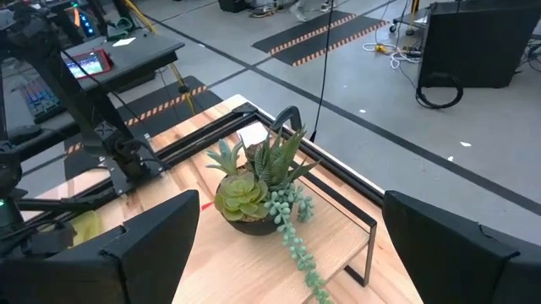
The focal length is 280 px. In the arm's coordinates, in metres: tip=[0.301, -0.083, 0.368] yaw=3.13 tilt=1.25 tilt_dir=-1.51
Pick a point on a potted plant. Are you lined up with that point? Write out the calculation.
Potted plant: pixel (258, 192)
Going straight down, the gripper lands: below the image
Error right in the image ≈ -0.056 m
Error up in the image ≈ 0.148 m
Image right, in the arm's axes = (cos(yaw), sin(yaw)) = (cos(3.13), sin(3.13)) = (-1.000, 0.012)
Image up, in the arm's axes = (-sin(yaw), cos(yaw)) = (-0.012, -1.000)
Move = error right · image right + error up · image up = -0.056 · (-1.000, 0.012) + 0.148 · (-0.012, -1.000) = (0.054, -0.149) m
Target = tip + move = (0.301, -0.083) + (0.054, -0.149) = (0.355, -0.232) m
Distance to move = √(0.054² + (-0.149)²) = 0.158 m
Lined up (within 0.02 m)? 0.158 ≥ 0.02, so no
